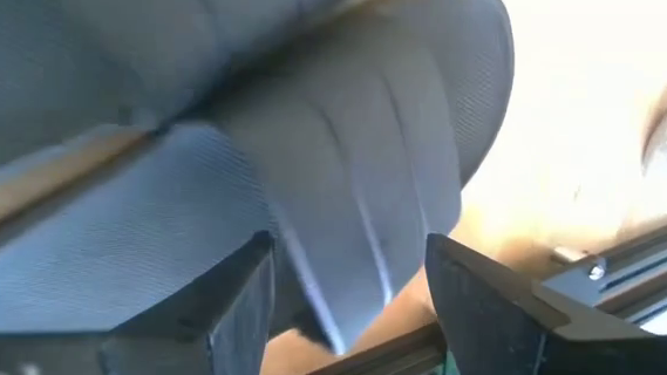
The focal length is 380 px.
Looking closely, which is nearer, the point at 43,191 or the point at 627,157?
the point at 43,191

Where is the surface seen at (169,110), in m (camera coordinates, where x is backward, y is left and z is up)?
(-0.120, 0.052, 0.024)

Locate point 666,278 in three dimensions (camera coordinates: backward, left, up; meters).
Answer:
(-0.277, -0.237, -0.065)

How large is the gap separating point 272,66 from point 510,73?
10.8 cm

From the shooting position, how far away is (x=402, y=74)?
135mm

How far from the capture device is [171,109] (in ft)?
0.394

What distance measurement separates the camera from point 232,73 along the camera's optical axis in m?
0.125

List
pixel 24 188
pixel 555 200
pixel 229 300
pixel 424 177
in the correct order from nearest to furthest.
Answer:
pixel 229 300 < pixel 24 188 < pixel 424 177 < pixel 555 200

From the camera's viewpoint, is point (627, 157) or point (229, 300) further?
point (627, 157)

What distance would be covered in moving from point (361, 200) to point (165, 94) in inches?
2.86

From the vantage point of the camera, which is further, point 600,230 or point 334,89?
point 600,230

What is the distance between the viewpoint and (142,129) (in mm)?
120

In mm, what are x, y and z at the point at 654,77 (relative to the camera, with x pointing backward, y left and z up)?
(-245, -203, 69)

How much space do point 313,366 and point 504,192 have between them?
0.471 ft

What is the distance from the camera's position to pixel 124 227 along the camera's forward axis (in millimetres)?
129

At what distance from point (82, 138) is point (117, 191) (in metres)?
0.020

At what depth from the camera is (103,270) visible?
0.430ft

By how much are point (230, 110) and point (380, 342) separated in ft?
0.530

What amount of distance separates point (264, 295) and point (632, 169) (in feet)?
0.964

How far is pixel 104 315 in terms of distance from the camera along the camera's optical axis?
5.41 inches

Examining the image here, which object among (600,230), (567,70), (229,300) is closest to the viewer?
(229,300)

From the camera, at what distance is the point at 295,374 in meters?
0.203

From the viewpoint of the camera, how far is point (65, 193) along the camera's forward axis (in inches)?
4.66
